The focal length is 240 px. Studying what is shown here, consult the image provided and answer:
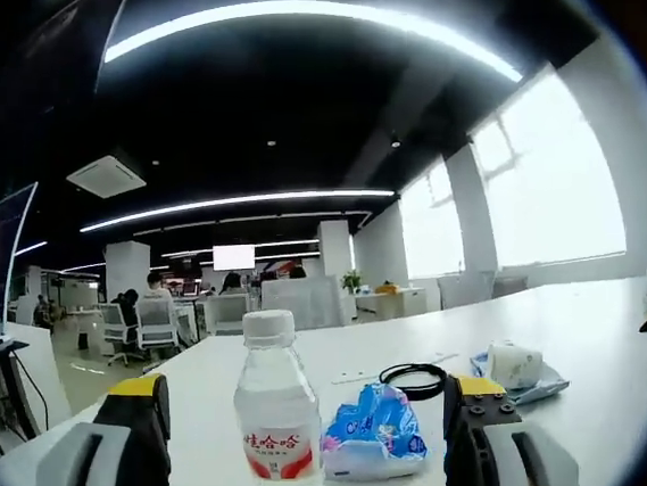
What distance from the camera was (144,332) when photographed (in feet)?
6.761

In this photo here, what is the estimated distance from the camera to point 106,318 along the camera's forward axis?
224.3 centimetres

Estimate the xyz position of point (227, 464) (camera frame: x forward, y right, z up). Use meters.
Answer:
(0.160, -0.102, -0.238)

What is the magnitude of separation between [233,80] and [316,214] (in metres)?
4.443

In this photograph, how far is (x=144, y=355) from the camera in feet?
8.038

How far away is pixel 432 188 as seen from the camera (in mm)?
3840

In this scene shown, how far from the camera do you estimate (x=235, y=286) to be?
8.969 feet

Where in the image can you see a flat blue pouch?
(549, 382)

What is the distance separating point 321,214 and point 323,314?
491.4 centimetres

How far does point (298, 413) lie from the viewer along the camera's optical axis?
0.112 m

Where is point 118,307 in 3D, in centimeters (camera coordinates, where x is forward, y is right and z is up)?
(222.5, -269.4, -77.8)

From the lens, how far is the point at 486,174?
8.216 feet

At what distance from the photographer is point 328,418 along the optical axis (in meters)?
0.276

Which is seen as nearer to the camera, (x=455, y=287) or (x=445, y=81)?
(x=455, y=287)

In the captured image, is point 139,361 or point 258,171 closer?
point 139,361

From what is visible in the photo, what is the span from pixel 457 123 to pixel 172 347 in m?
4.832

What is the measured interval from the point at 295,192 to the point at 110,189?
3.315 metres

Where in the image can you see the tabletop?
(589, 353)

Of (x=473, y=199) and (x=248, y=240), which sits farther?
(x=248, y=240)
